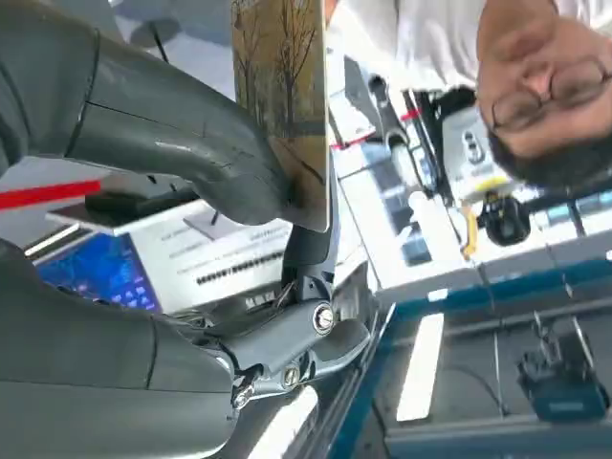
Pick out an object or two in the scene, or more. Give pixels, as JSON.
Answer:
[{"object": "card", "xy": [282, 96]}]

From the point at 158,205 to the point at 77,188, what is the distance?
1.204 ft

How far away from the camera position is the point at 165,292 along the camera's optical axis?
591.4 cm

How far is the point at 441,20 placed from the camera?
684 millimetres

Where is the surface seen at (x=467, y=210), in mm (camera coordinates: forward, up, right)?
(1790, 78, 674)

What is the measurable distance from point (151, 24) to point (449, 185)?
1.696 metres

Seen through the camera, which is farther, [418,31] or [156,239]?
[156,239]

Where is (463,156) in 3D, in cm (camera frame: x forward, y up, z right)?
(170.0, 29.2, 62.5)

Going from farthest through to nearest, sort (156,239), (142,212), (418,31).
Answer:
(156,239) → (142,212) → (418,31)

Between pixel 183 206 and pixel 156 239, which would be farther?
pixel 156 239

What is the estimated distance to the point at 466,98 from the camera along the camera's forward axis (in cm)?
175.4

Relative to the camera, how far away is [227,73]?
3.179 m

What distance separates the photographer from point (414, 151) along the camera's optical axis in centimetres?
183.2

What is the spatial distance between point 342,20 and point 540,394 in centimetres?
176.3

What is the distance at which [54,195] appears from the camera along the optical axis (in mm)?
1182

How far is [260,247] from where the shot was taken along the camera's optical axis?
527.8 centimetres

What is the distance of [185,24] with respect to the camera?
2.249m

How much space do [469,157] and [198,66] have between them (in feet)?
6.581
